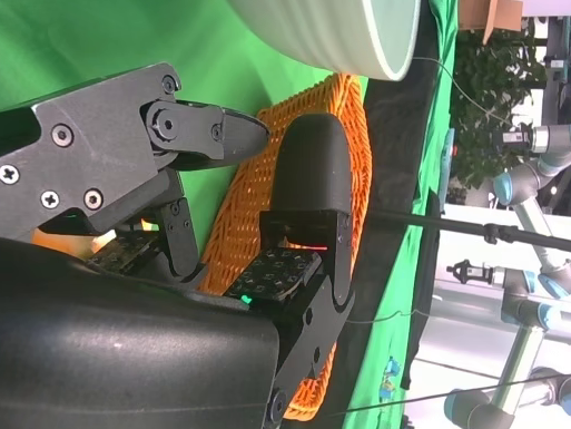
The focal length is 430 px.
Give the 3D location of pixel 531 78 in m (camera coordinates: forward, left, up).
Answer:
(3.791, -2.153, 1.190)

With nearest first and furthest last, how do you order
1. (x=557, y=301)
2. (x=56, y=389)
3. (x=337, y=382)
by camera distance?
(x=56, y=389) < (x=337, y=382) < (x=557, y=301)

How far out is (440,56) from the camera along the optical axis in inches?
42.01

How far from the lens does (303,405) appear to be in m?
0.365

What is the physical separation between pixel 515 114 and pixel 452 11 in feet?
10.705

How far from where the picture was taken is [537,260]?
1.597m

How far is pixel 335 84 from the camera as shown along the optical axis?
34.2 cm

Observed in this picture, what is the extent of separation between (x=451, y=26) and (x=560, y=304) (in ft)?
3.419

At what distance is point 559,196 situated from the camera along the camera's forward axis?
4.865 metres

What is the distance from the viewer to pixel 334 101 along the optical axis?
0.334m

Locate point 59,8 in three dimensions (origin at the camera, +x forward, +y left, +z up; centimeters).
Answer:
(20.1, 10.5, 9.6)

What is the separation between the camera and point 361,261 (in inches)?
36.11

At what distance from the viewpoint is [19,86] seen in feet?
0.612

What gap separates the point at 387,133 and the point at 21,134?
0.979 m

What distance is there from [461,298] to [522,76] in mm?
3055

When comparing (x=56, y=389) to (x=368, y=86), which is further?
(x=368, y=86)

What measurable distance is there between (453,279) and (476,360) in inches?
17.75

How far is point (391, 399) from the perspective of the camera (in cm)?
91.8

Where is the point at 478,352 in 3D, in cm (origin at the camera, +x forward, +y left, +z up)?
(170.8, -76.7, -55.0)

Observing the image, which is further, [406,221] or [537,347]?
[537,347]

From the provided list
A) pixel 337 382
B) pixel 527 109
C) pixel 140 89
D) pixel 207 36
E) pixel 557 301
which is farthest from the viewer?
pixel 527 109

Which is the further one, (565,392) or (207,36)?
(565,392)
